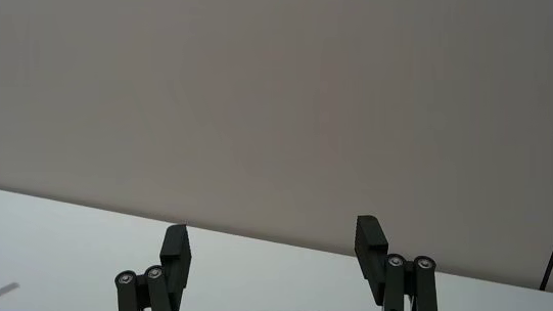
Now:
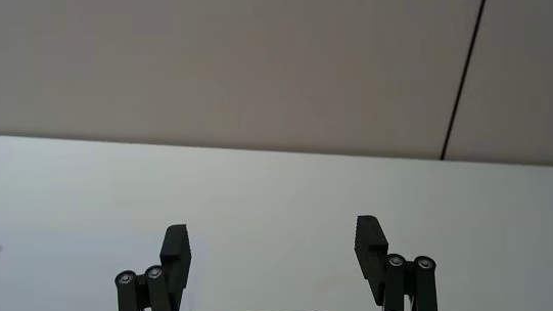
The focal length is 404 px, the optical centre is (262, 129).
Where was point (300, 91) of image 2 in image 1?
[374, 195]
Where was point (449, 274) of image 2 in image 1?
out of view
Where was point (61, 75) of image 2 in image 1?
[131, 154]
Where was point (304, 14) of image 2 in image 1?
[385, 117]
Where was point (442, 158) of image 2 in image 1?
[541, 288]
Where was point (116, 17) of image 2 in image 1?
[189, 105]
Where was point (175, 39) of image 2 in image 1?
[245, 130]
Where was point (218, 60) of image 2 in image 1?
[288, 155]
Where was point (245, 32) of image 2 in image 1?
[319, 129]
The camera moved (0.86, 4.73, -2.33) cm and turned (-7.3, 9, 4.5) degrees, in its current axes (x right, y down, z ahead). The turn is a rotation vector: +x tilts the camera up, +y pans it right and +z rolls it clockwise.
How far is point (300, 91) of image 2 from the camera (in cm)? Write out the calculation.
Same point in image 1: (374, 195)
Lens distortion: small
With the camera's turn undone = (374, 195) rotated by (7.3, -9, -4.5) degrees = (310, 136)
Parallax in y = 136 − 91 = 45 px
Pixels from centre = 136 − 129 = 7 px
Depth = (focal length × move down − pixels from centre × move ahead) ÷ parallax = (404 × 4.73 − 7 × (-2.33)) ÷ 45 = (1910.92 − (-16.31)) ÷ 45 = 1927.23 ÷ 45 = 42.8 cm
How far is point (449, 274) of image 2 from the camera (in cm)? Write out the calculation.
Same point in image 1: out of view, so can't triangulate
Depth ≈ 33.0 cm
